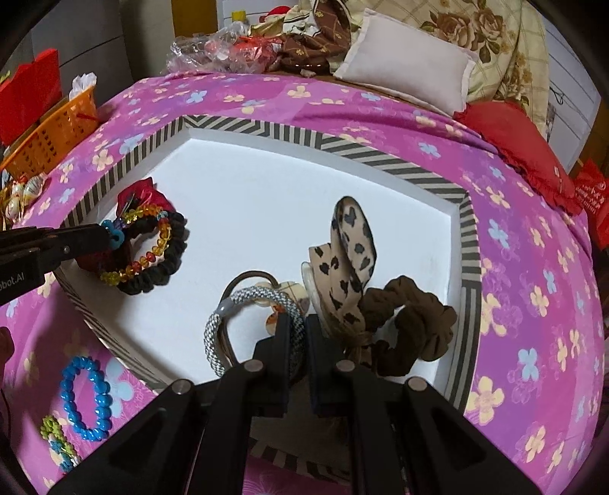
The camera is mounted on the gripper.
| sensor-to-spot at pixel (439, 331) distance | 0.113 m. |
| sensor-to-spot at pixel (197, 254) distance | 0.161 m. |
| sensor-to-spot at pixel (287, 235) distance | 0.170 m. |
| sensor-to-spot at pixel (260, 303) distance | 0.138 m. |
| sensor-to-spot at pixel (263, 437) distance | 0.100 m. |
| sensor-to-spot at pixel (268, 367) distance | 0.080 m. |
